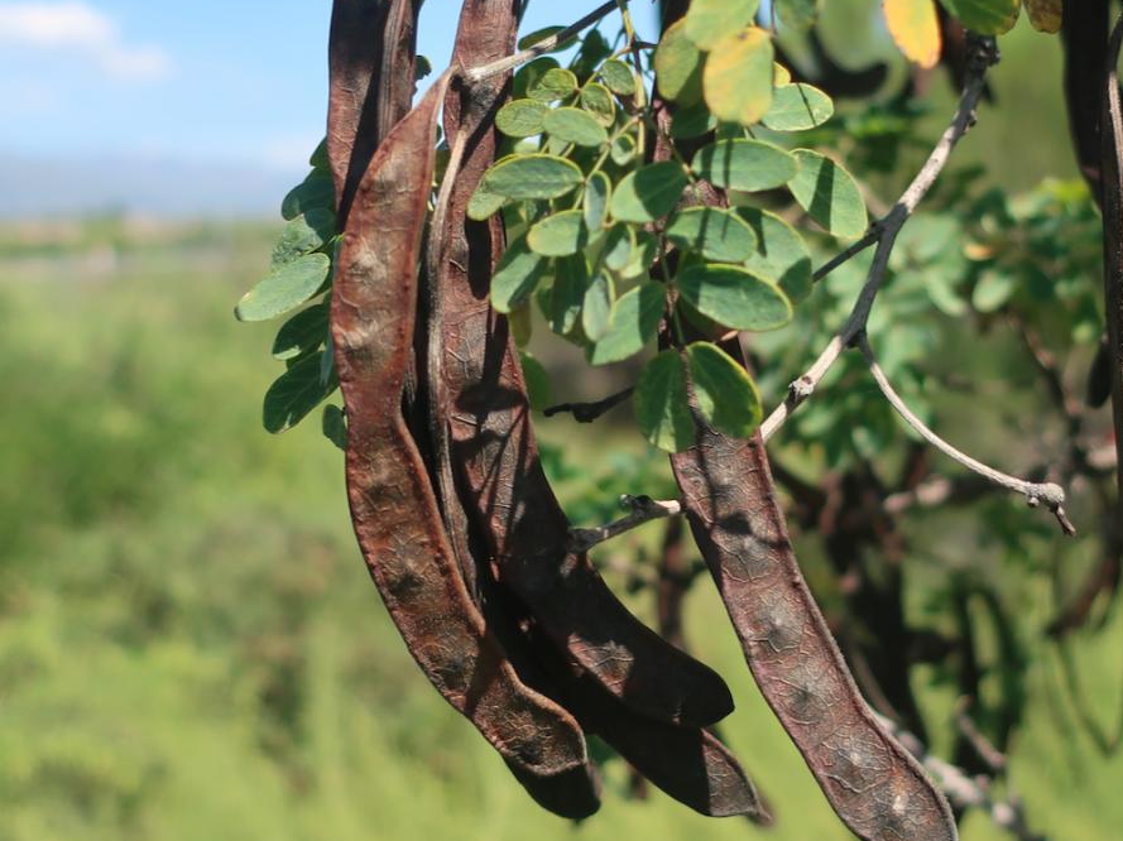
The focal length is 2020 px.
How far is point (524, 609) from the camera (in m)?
0.273
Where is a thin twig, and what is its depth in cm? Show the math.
Pixel: (891, 235)
Edge pixels: (769, 437), (994, 46)
Size in the image = √((994 − 769)² + (437 − 46)²) = 451 px
Physical size ≈ 6.3 cm
Depth = focal length × physical size ÷ size in the image = 2020 × 6.3 ÷ 451 = 28.2 cm
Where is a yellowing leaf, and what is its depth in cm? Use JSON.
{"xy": [912, 18], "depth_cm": 26.5}
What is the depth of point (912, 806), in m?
0.270
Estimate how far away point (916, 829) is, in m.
0.269
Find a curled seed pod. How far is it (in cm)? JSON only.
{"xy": [507, 426], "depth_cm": 26.6}
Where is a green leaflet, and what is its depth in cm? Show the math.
Pixel: (733, 296)
Edge pixels: (676, 278), (790, 315)
Size in the image = √((790 − 676)² + (315 − 278)²) = 120 px
Physical size ≈ 1.6 cm
Depth = focal length × physical size ÷ size in the image = 2020 × 1.6 ÷ 120 = 26.9 cm
